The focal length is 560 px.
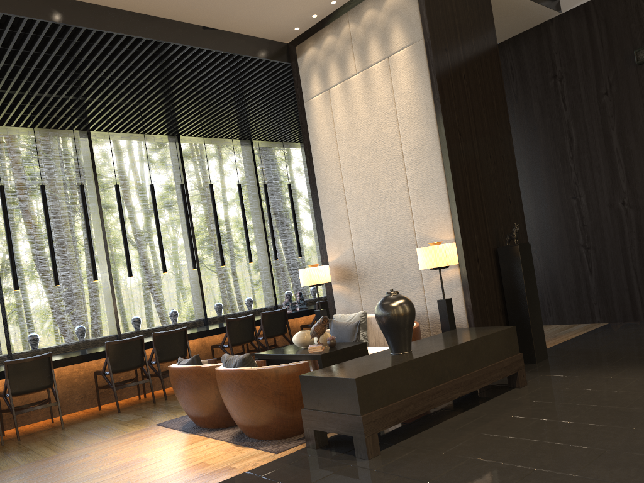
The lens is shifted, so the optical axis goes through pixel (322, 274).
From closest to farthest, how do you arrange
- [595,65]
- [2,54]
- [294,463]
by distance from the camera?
1. [294,463]
2. [2,54]
3. [595,65]

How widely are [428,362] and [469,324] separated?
1691 millimetres

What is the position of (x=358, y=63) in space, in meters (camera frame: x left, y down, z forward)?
(-0.41, -2.36, 6.23)

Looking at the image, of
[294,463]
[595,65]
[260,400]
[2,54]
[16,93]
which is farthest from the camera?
[595,65]

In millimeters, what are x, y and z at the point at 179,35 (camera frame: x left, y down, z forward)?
(1550, -2600, 6059)

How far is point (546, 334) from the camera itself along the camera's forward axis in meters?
7.30

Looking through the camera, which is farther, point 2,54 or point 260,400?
point 2,54

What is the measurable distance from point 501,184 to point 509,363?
7.37 ft

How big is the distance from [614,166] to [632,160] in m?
0.23

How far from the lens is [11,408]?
576 cm

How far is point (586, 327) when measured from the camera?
7312 mm

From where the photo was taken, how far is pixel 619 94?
702cm

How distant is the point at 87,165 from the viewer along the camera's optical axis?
8.63 meters

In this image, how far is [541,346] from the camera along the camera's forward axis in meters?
5.65

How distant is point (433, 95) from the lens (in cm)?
553

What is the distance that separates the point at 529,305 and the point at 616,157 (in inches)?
115

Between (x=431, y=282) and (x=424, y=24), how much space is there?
8.47ft

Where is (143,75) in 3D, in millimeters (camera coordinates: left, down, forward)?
(2198, -2449, 6840)

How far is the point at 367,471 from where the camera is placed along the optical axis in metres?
3.29

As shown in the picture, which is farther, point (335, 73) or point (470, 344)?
point (335, 73)

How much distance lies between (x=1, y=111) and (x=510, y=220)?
654cm

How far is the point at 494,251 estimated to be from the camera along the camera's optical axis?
5801 mm

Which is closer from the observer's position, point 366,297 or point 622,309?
point 366,297
